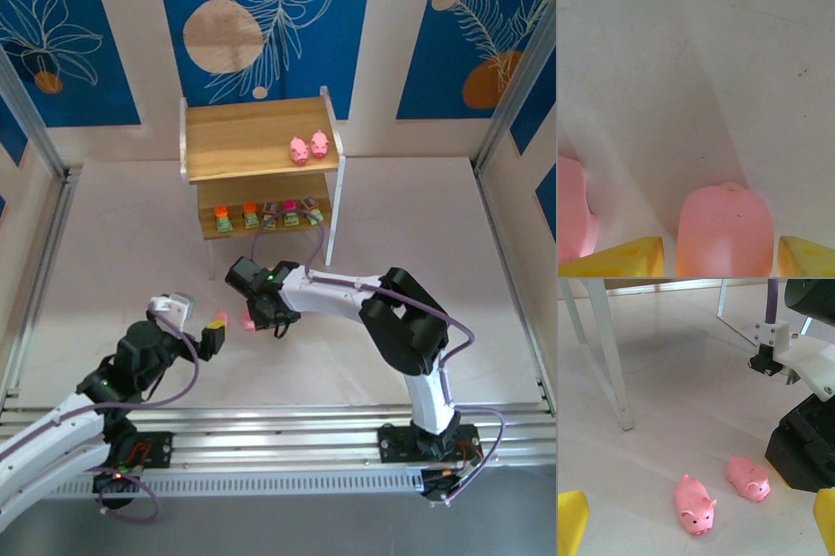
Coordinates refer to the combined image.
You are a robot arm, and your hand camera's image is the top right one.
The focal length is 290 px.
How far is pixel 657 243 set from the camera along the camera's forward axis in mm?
87

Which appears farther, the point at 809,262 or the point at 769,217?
the point at 769,217

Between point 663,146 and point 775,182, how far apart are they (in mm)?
41

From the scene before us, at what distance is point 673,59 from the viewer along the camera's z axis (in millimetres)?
95

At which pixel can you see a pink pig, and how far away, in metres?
[722,265], 0.082 metres

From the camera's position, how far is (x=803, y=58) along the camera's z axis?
0.093 metres

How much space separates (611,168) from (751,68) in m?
0.057

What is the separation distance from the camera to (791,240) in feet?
0.271

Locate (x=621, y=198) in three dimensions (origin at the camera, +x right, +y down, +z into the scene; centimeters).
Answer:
(-2.6, 2.1, 10.3)

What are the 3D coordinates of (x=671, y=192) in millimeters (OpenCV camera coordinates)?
(-9, 19, 102)

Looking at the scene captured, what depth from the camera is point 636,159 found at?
0.101m

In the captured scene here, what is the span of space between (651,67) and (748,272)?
0.228 feet

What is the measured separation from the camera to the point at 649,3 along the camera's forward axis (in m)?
0.093

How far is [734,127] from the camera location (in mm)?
98

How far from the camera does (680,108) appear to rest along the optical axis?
0.320 ft

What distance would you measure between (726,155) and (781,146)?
19 millimetres

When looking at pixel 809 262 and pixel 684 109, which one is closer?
pixel 809 262
